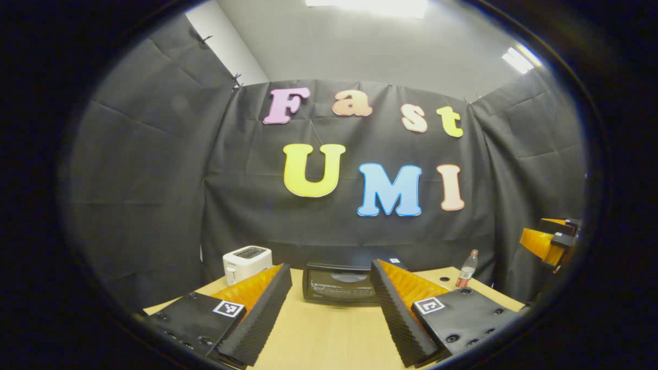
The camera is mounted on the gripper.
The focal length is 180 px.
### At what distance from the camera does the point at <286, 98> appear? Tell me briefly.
The distance between the lens and the point at <286, 98> is 105 cm.

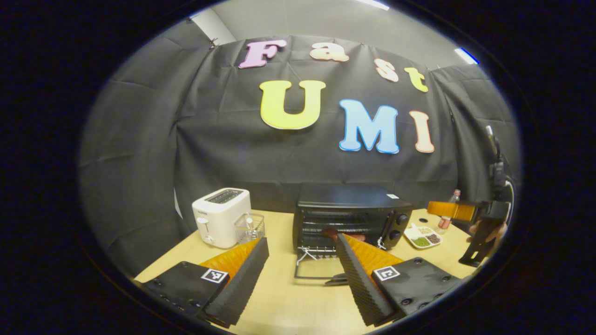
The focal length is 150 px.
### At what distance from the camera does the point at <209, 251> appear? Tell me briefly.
The distance between the lens and the point at <209, 251> is 36 cm.

